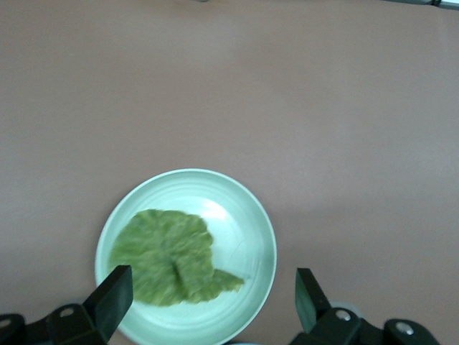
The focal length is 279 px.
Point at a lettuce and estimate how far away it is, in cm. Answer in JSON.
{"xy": [169, 259], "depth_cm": 30.7}
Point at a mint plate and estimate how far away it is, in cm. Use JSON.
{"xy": [250, 216], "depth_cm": 33.3}
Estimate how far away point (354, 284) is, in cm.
38.7
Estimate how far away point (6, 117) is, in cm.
30.3
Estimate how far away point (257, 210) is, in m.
0.330
